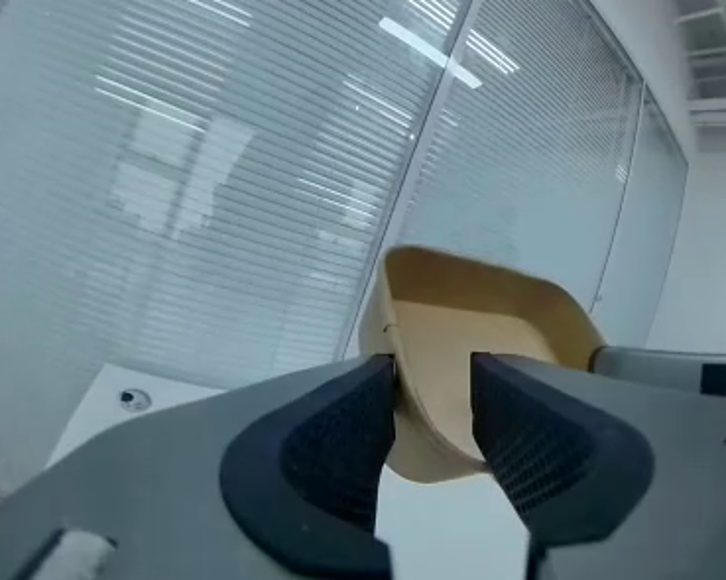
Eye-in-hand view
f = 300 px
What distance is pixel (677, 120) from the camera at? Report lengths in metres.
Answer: 1.046
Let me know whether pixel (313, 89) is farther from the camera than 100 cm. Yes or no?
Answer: no
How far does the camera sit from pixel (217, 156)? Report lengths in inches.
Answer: 21.3
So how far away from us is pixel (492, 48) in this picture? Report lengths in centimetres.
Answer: 60.6
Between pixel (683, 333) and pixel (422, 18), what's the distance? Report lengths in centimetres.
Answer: 248.4
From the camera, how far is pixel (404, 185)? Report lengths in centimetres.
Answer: 63.9
